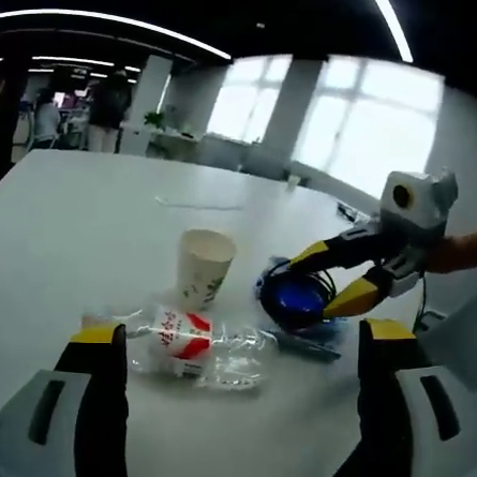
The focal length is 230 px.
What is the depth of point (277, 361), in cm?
22.4
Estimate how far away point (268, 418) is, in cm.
15.4
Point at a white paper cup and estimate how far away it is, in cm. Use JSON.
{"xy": [207, 250], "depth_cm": 28.5}
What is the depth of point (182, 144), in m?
3.36
